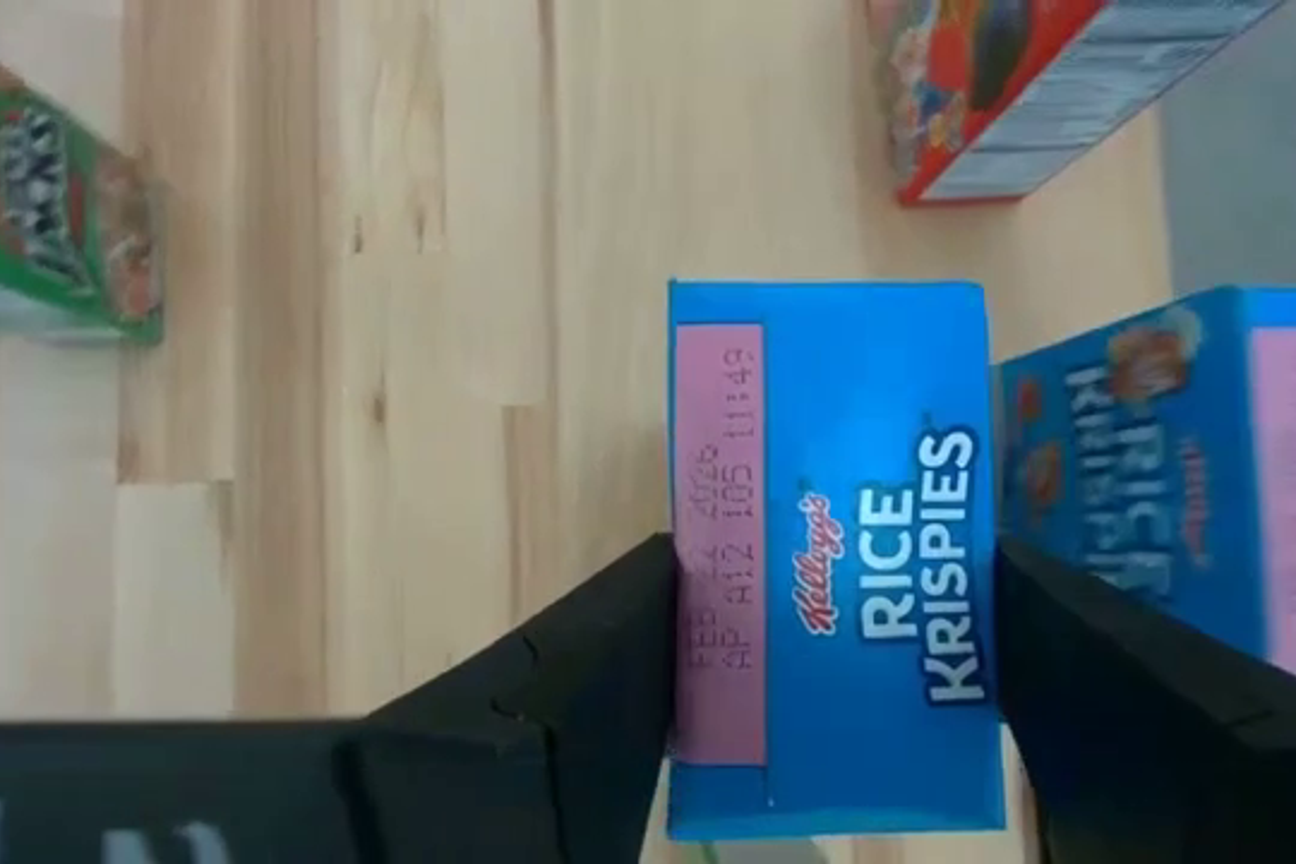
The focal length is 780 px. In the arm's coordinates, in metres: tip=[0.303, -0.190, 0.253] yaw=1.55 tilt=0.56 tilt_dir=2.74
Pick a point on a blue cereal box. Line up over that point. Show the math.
Blue cereal box: at (831, 558)
Going straight down, the gripper lands at: (834, 569)
Error right in the image ≈ -0.004 m
Error up in the image ≈ 0.001 m
Image right, in the arm's axes = (cos(yaw), sin(yaw)) = (cos(1.55), sin(1.55)) = (0.021, 1.000)
Image up, in the arm's axes = (-sin(yaw), cos(yaw)) = (-1.000, 0.021)
Move = error right × image right + error up × image up = -0.004 × (0.021, 1.000) + 0.001 × (-1.000, 0.021) = (-0.001, -0.004) m
Goal = tip + move = (0.303, -0.190) + (-0.001, -0.004) = (0.302, -0.194) m
Length of the move = √((-0.001)² + (-0.004)²) = 0.004 m
Lined up already (within 0.02 m)? 0.004 < 0.02, so yes
